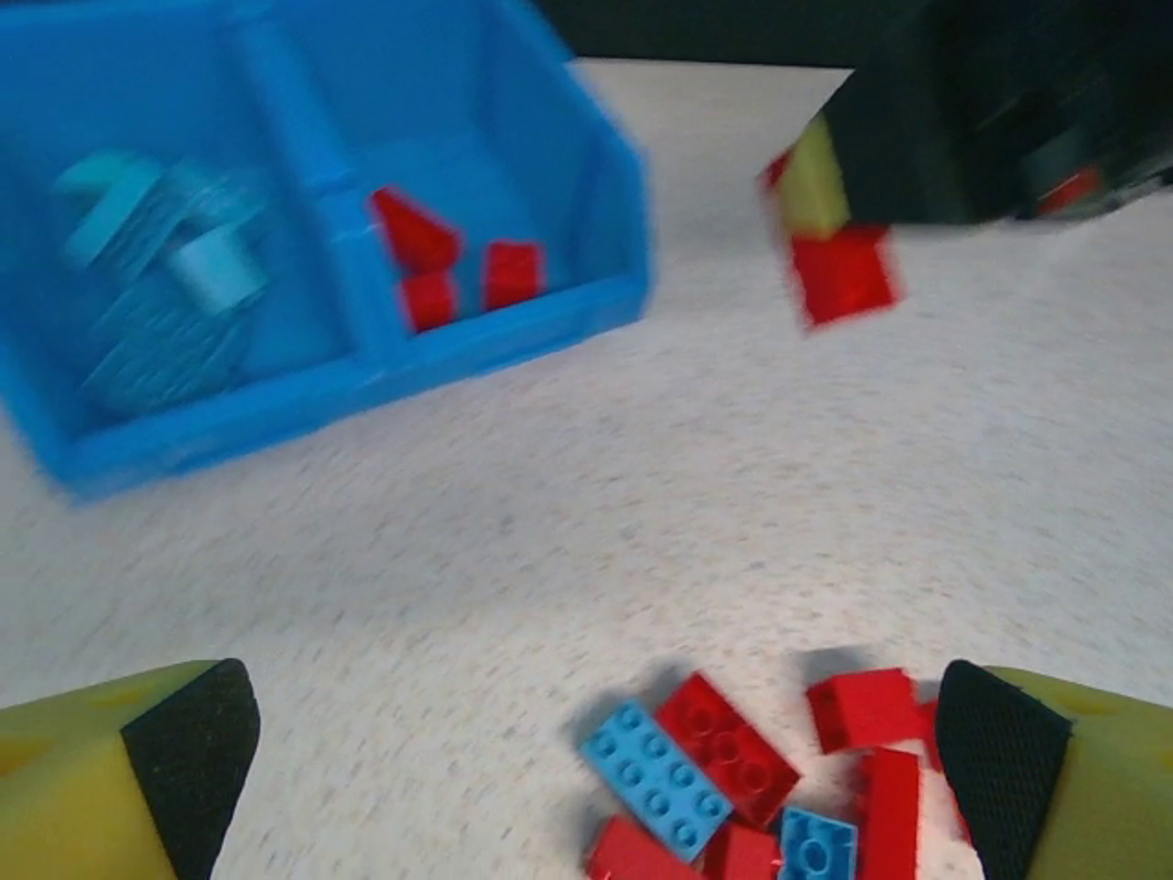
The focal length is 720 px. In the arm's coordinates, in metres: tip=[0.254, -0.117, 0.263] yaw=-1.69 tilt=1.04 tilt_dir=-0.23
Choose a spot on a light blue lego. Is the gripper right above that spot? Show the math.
Light blue lego: at (662, 787)
Going straight down, the gripper lands at: (494, 824)
Error right in the image ≈ 0.070 m
Error up in the image ≈ 0.014 m
Image right, in the arm's axes = (cos(yaw), sin(yaw)) = (cos(-1.69), sin(-1.69)) = (-0.119, -0.993)
Image up, in the arm's axes = (-sin(yaw), cos(yaw)) = (0.993, -0.119)
Move = error right × image right + error up × image up = 0.070 × (-0.119, -0.993) + 0.014 × (0.993, -0.119) = (0.006, -0.071) m
New position = tip + move = (0.254, -0.117) + (0.006, -0.071) = (0.260, -0.188) m
Length of the move = √(0.006² + (-0.071)²) = 0.071 m
Lined up (within 0.02 m)? 0.071 ≥ 0.02, so no
